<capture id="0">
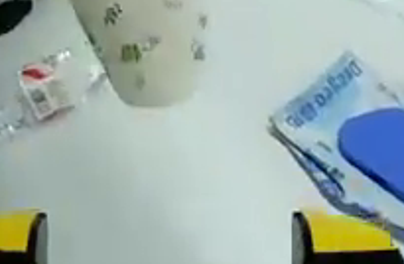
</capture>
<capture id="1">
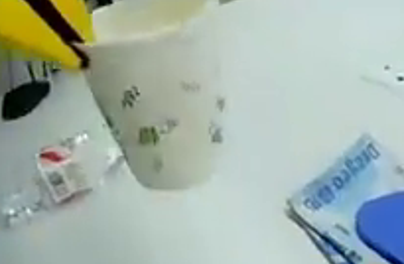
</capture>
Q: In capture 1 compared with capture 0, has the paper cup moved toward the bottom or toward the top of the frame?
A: toward the bottom
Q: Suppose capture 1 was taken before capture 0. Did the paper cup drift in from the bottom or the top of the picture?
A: the bottom
